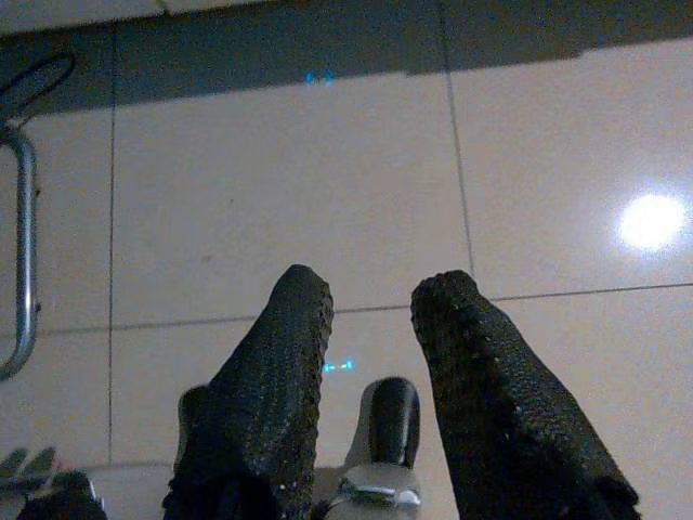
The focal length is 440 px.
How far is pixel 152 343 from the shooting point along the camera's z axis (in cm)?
67.3

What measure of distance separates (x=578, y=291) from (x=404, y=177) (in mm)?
303

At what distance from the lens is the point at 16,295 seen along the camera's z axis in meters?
0.70

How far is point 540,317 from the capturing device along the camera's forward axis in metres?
0.61

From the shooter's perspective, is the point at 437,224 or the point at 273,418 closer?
the point at 273,418

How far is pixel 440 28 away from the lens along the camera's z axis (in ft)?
2.27

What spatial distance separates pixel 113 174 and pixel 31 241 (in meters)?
0.17

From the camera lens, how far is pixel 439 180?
0.66m

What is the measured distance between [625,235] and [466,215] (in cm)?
22.7

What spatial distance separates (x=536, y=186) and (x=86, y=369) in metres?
0.75

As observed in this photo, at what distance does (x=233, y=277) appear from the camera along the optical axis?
2.217 feet

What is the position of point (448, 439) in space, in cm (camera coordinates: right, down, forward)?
(1.9, 3.4, 7.8)

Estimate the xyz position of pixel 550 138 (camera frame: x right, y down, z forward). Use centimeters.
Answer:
(31.1, -17.4, 64.7)

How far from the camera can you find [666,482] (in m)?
0.56

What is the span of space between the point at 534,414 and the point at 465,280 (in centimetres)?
3.7

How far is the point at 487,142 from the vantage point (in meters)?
0.66

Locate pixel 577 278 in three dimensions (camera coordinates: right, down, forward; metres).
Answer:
(0.332, 0.037, 0.611)

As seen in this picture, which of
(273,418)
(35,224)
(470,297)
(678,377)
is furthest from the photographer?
(35,224)

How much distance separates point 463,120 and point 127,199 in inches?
22.14

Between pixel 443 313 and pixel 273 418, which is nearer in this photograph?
pixel 273 418

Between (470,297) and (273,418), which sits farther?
(470,297)

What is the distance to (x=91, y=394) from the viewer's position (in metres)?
0.67

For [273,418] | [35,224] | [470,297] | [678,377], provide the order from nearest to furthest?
[273,418], [470,297], [678,377], [35,224]
